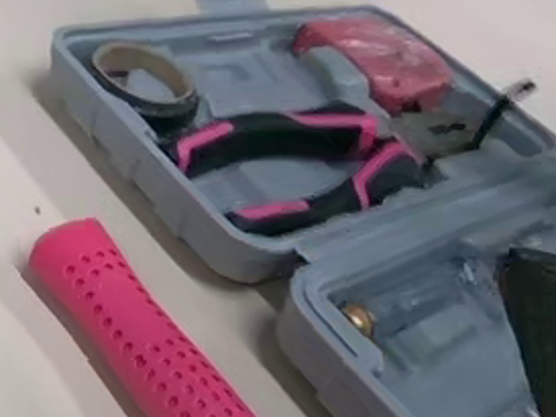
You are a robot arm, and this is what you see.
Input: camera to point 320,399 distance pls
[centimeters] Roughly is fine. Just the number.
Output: 22
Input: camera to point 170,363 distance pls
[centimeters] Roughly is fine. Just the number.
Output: 19
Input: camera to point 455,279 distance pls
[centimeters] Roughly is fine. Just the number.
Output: 27
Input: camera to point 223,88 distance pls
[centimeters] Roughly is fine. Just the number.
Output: 30
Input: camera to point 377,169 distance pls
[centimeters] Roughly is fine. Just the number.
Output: 29
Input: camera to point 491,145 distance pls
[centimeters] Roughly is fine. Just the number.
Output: 35
